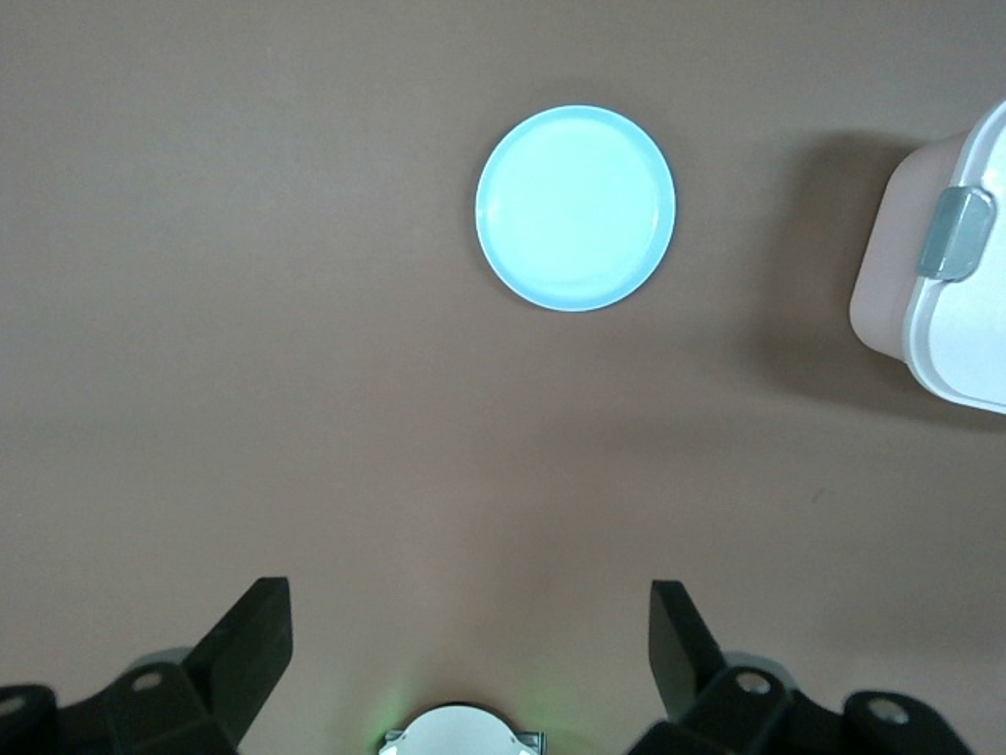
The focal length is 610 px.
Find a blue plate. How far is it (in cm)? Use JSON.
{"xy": [576, 209], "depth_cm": 58.0}
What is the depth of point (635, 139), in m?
0.555
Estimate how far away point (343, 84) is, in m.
0.562
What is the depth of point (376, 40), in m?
0.553
